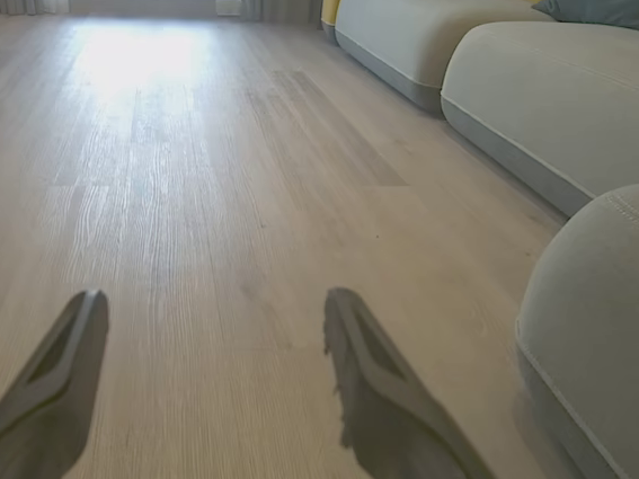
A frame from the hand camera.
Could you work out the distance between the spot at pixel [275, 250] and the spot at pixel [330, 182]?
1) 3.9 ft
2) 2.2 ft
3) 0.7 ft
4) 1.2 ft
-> 4
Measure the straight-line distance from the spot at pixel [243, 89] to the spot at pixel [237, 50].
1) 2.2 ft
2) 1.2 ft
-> 1
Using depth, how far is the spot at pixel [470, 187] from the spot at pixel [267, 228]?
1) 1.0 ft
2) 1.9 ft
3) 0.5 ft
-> 2
